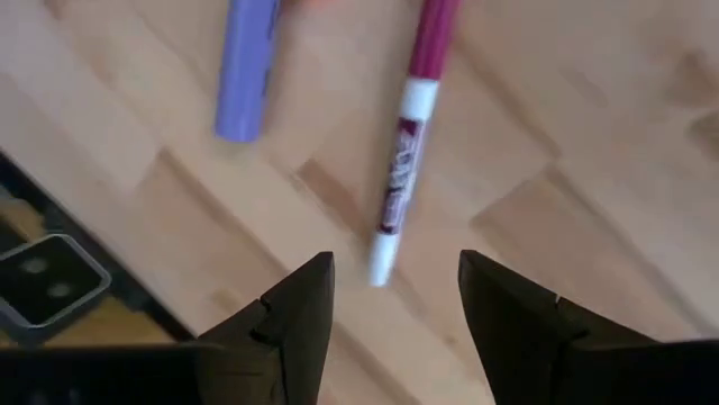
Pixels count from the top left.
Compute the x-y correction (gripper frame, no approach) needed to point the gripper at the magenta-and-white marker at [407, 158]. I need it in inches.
You'd move 0.2 inches to the right and 0.9 inches up.

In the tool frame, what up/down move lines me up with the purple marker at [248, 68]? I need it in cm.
The up/down offset of the purple marker at [248, 68] from the tool axis, in the tool frame, is 5.5 centimetres up.

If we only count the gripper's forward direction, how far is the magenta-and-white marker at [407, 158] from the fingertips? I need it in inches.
Approximately 1.5 inches.

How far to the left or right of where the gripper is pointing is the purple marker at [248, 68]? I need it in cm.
5.4 centimetres to the left.

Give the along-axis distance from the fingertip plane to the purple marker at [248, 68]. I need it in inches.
About 1.9 inches, forward only.

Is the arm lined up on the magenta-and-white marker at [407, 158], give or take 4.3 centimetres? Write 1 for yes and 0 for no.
1

